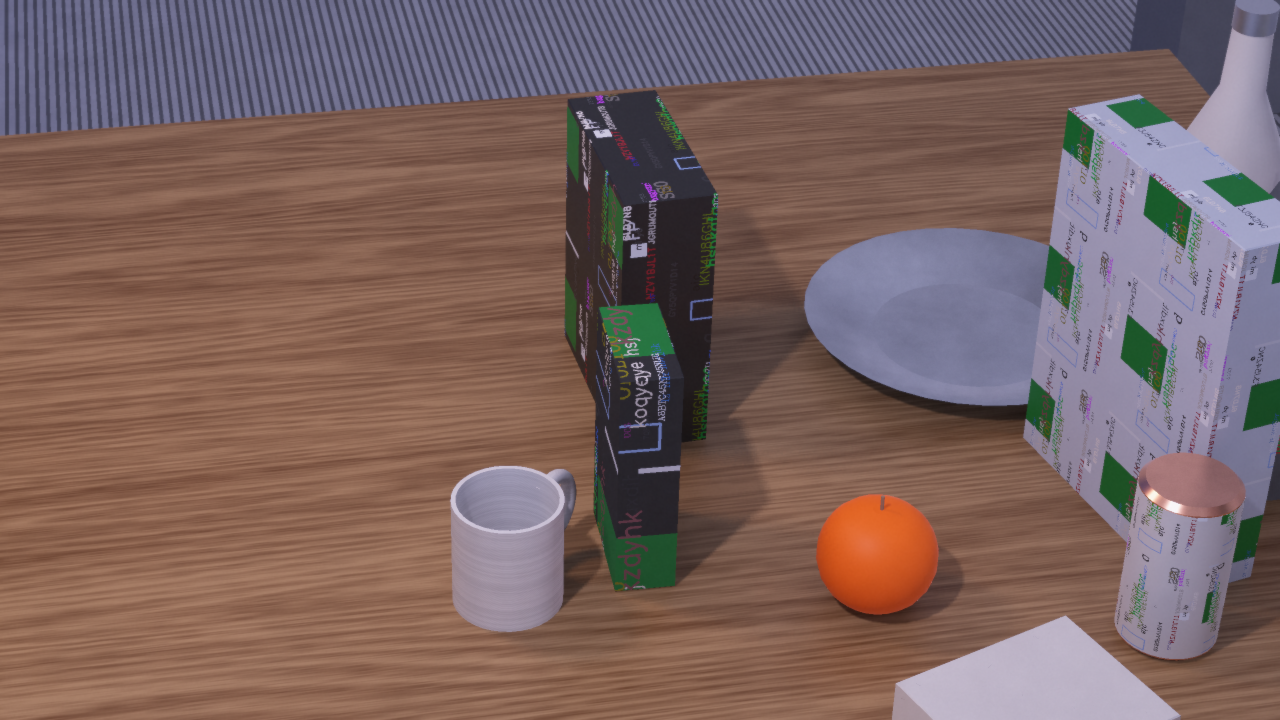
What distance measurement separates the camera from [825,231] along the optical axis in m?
2.029

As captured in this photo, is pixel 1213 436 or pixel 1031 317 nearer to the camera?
pixel 1213 436

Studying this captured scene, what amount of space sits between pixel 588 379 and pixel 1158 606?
47.0 centimetres

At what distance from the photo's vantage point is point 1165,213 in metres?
1.565

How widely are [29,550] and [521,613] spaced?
33.8cm

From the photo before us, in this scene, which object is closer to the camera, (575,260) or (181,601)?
(181,601)

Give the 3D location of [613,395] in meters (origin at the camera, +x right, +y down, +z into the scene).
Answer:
(-0.017, 0.022, 1.573)

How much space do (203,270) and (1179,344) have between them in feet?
2.566

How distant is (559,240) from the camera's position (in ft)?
6.581

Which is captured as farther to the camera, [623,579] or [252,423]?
[252,423]

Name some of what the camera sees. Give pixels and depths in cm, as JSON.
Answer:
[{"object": "mug", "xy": [515, 561], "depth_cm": 156.4}]

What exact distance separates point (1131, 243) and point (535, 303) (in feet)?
1.675

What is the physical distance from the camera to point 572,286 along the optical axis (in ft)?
6.031

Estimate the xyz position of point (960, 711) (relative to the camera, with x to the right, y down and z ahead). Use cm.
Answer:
(19.0, 20.9, 147.9)

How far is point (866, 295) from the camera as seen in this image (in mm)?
1932

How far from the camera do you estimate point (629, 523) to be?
63.07 inches

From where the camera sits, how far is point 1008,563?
166.8 cm

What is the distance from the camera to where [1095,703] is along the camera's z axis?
4.882 feet
